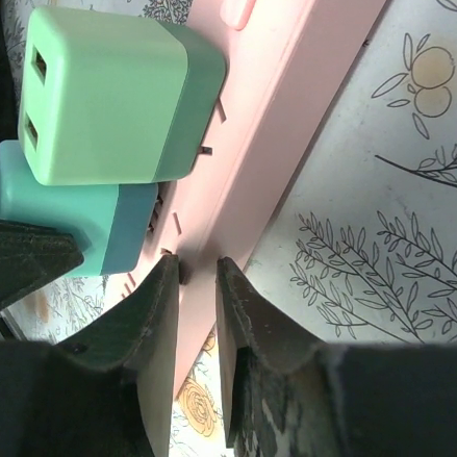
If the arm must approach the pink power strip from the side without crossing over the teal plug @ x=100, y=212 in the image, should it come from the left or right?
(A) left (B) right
(B)
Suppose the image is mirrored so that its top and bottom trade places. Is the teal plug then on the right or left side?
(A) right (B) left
(B)
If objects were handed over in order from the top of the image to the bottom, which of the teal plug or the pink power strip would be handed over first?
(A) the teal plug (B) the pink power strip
(B)
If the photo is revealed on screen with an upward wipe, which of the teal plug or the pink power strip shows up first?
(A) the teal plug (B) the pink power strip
(A)
